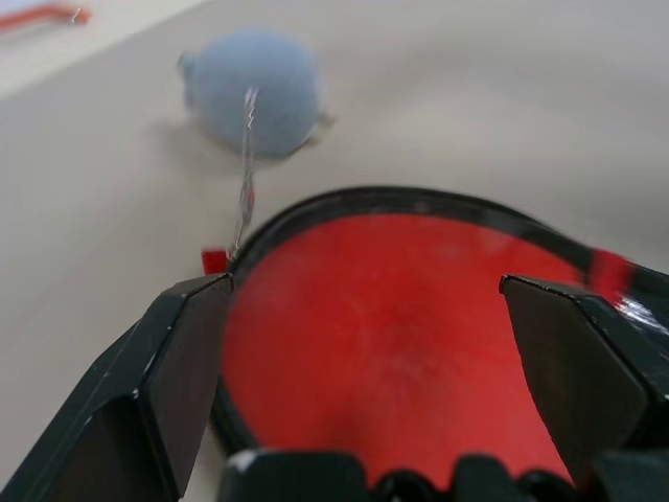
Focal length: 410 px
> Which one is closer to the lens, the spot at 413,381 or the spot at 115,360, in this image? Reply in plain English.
It's the spot at 115,360.
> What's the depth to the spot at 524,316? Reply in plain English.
Maybe 0.093 meters.
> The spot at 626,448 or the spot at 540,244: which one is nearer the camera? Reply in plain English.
Going with the spot at 626,448.
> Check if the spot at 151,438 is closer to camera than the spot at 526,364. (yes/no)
Yes.
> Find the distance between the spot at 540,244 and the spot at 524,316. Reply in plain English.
They're about 0.130 meters apart.
